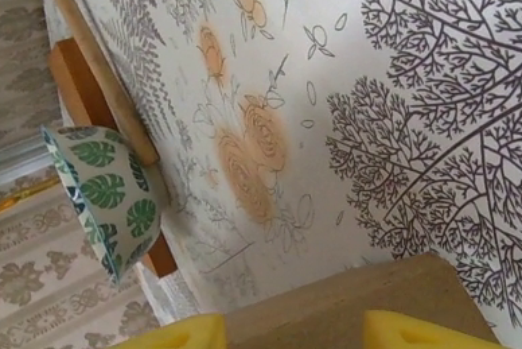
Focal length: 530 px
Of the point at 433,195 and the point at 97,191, the point at 433,195 is lower.
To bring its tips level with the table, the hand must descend 0.048 m.
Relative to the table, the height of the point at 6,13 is 0.032 m.
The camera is 0.076 m above the table.
